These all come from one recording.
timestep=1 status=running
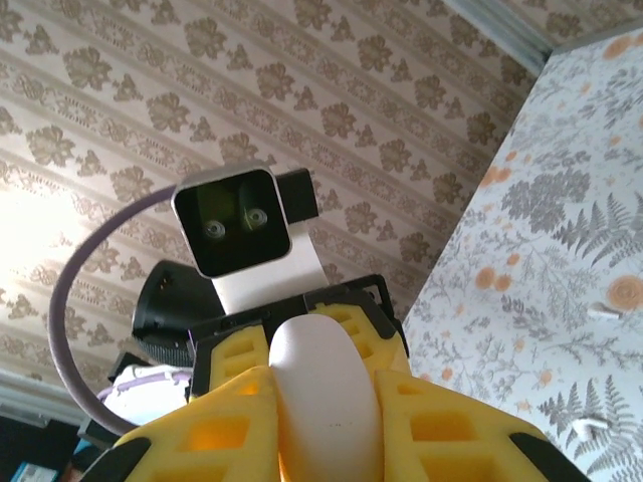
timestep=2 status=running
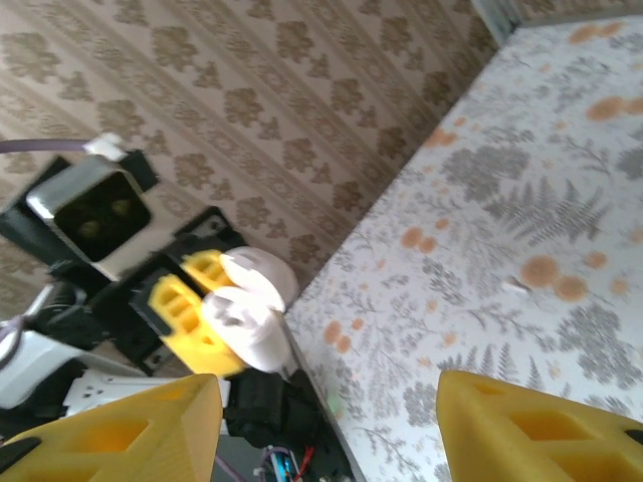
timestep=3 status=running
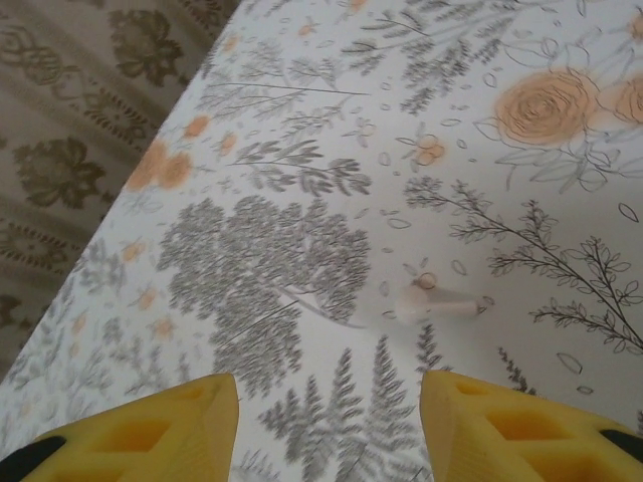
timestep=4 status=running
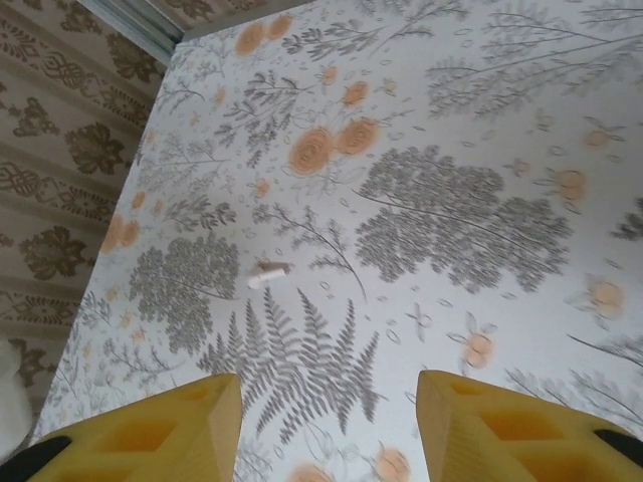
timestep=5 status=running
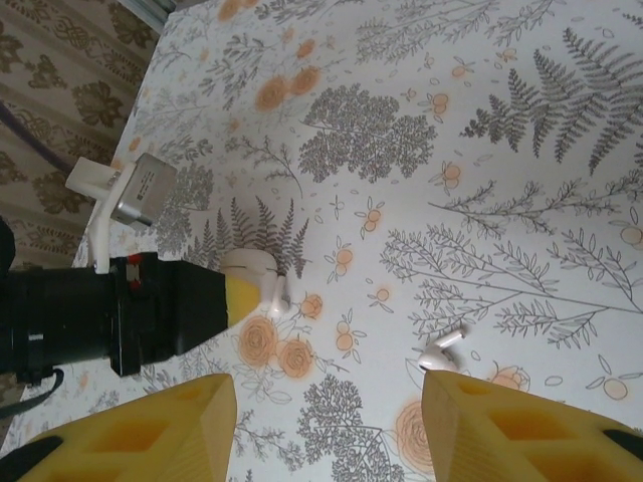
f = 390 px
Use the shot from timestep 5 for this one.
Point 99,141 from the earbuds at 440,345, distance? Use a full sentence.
The distance separating point 99,141 and the earbuds at 440,345 is roughly 589 mm.
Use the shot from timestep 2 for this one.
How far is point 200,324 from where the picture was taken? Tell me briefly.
The camera is separated from point 200,324 by 193 mm.
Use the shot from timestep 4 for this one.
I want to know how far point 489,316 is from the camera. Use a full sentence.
Seen from the camera, point 489,316 lies at a depth of 203 mm.
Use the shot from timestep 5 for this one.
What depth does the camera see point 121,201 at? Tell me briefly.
The image puts point 121,201 at a depth of 230 mm.
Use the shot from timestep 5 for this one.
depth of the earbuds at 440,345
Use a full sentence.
By my estimate, the earbuds at 440,345 are 232 mm from the camera.
